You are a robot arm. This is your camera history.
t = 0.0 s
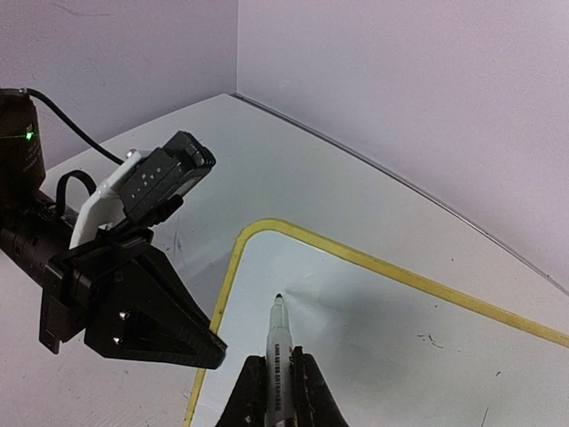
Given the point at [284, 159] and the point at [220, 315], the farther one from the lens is the point at [284, 159].
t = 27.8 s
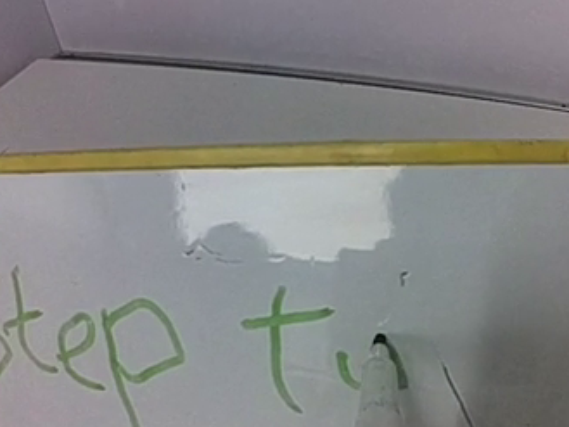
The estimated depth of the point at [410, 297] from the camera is 14.4 centimeters.
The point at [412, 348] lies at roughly 14.5 centimeters from the camera.
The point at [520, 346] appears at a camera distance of 13.8 centimeters.
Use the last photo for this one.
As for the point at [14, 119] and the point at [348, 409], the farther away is the point at [14, 119].
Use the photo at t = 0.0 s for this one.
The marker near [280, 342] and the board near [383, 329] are 6.6 centimeters apart.
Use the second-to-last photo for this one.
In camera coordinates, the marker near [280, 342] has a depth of 10.0 centimeters.
